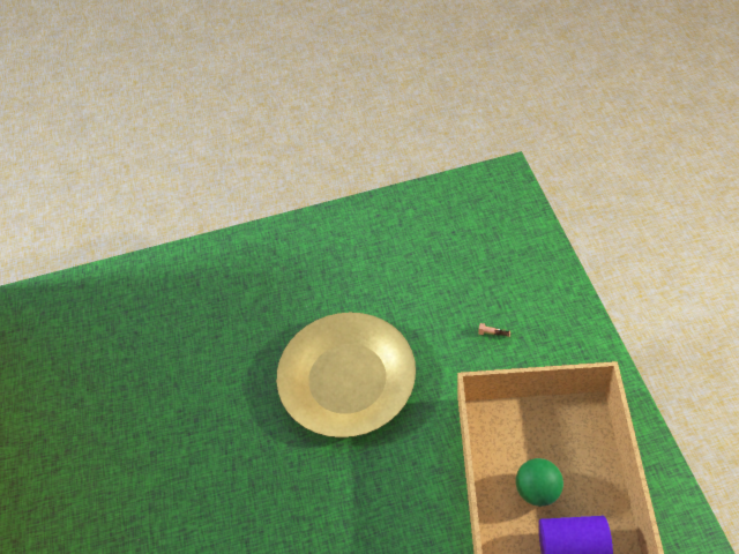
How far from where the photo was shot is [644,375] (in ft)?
5.758

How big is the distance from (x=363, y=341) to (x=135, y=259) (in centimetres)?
40.6

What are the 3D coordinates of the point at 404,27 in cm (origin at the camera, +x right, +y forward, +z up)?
(11.6, 254.4, 82.2)

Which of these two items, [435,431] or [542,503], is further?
[435,431]

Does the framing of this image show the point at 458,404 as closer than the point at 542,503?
No

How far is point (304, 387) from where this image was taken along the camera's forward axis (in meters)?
1.070

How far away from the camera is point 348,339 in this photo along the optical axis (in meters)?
1.107

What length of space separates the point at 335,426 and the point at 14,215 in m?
1.587

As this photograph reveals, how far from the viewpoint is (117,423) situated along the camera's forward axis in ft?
3.516

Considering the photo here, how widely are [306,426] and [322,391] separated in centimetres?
6.4

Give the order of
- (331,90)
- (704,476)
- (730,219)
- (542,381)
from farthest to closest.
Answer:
(331,90) > (730,219) > (704,476) > (542,381)

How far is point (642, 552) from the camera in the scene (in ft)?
2.963

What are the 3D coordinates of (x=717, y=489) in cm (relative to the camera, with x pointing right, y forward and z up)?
(71.7, 159.4, -43.9)

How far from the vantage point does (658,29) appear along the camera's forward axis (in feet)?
7.952

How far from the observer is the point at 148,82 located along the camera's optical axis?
2.501m

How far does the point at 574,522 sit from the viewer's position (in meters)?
0.888

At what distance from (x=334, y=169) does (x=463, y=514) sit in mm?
1406
